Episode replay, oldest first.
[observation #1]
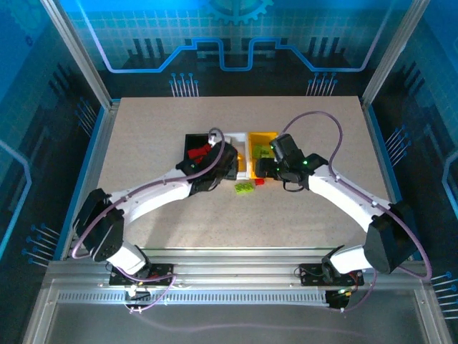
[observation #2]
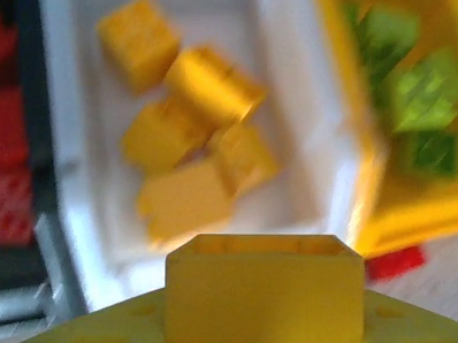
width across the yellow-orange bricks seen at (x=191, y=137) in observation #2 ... 4.4 centimeters
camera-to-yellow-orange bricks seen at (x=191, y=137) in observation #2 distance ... 23.5 centimeters
